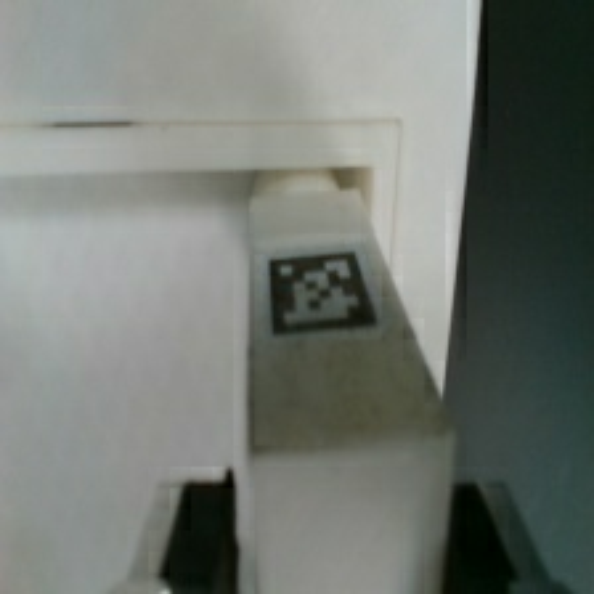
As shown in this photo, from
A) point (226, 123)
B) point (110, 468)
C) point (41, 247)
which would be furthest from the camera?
point (110, 468)

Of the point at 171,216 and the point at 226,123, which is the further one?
the point at 171,216

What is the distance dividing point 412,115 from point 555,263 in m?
0.090

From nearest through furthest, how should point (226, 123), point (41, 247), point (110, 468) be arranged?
point (226, 123) → point (41, 247) → point (110, 468)

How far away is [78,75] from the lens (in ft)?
0.336

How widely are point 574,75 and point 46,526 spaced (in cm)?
21.8

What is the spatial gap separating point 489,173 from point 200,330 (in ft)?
0.361

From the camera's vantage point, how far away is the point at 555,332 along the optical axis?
0.576ft

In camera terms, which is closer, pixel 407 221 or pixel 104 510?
pixel 407 221

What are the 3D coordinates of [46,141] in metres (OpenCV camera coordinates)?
(-0.064, -0.021, 0.105)

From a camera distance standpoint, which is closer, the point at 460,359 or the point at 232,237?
the point at 232,237

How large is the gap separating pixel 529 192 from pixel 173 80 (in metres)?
0.128

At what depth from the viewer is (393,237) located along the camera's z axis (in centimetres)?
12.3

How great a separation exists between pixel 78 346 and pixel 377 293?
4.60 inches

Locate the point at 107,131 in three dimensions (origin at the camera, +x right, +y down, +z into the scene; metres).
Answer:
(-0.049, -0.023, 0.106)

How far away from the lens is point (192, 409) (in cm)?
15.9

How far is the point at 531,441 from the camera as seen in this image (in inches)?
7.45

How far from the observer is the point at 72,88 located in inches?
4.06

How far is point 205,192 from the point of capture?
140mm

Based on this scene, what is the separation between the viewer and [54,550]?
167 mm

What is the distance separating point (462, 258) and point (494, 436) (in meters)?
0.055

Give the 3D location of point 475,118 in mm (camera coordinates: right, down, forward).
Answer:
(61, -34, 147)

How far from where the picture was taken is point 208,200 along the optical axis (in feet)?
0.460
